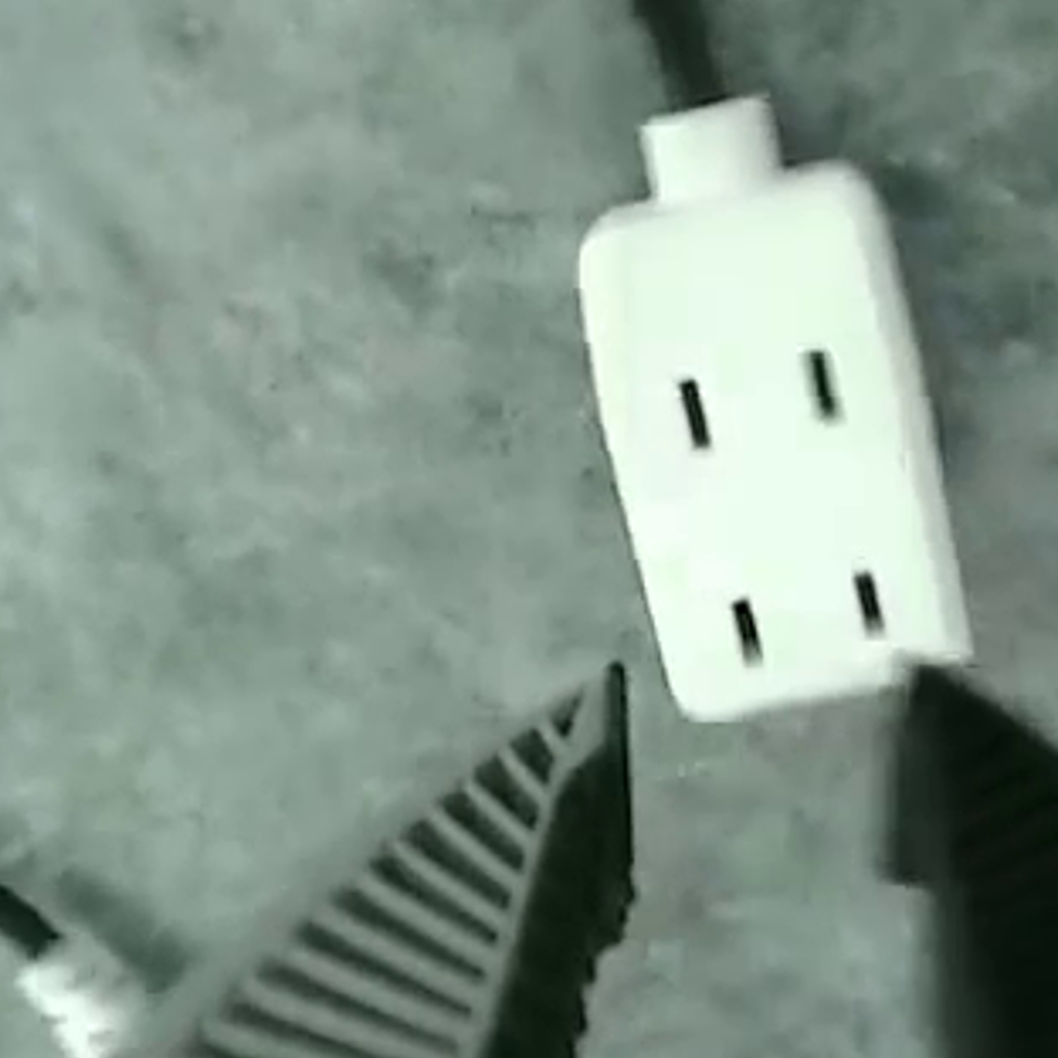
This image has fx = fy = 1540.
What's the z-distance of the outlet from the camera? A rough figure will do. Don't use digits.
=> fourteen centimetres
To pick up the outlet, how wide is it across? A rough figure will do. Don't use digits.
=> three centimetres
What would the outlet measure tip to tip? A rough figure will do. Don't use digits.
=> five centimetres
